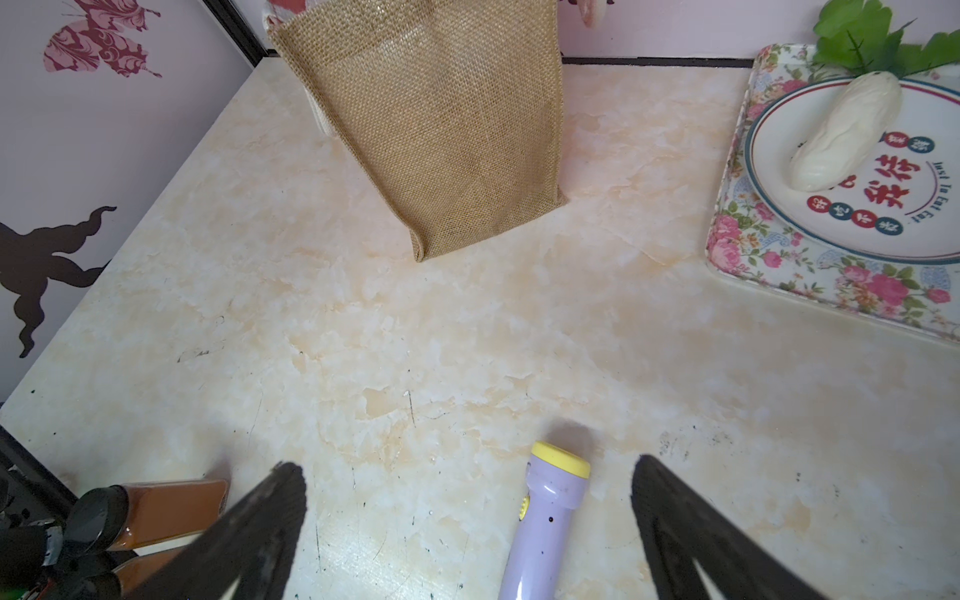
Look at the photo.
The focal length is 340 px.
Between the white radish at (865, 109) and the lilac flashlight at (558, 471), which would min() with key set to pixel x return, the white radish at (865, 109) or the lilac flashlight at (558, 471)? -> the lilac flashlight
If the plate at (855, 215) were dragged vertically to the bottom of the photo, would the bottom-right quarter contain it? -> yes
